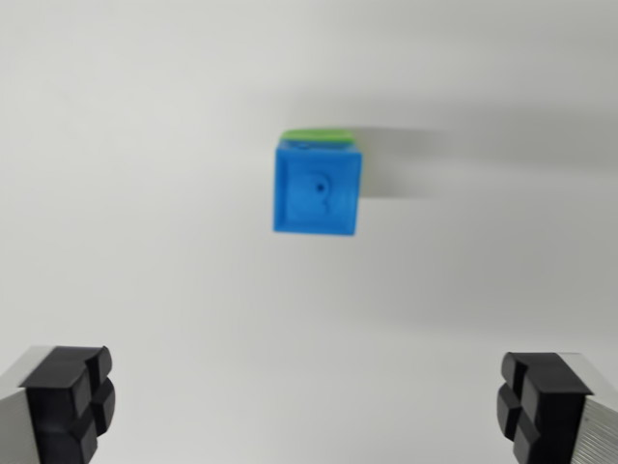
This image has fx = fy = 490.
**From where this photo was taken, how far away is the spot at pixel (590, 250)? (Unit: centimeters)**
42.4

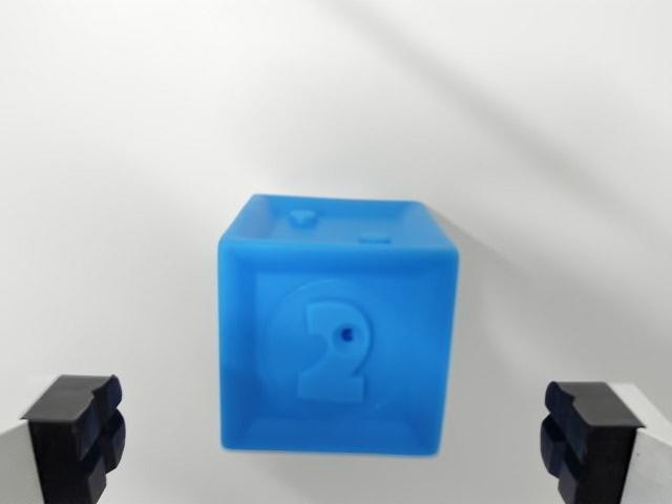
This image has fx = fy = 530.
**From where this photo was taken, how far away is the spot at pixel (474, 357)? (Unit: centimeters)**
18.1

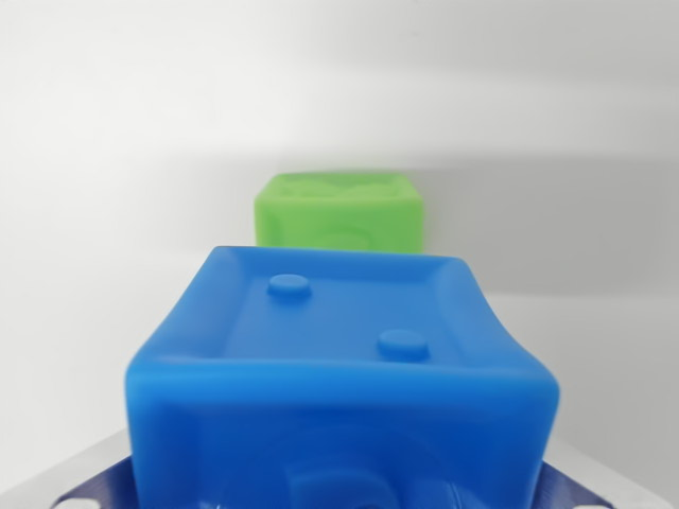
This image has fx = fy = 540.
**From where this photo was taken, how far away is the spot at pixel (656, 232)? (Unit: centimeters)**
22.5

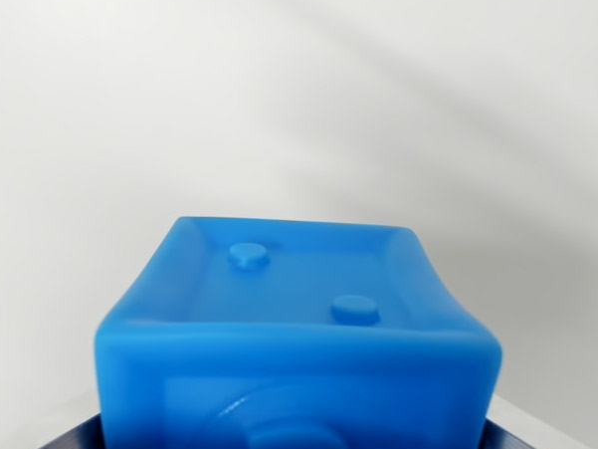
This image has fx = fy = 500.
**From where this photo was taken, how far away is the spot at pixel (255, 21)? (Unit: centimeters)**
22.3

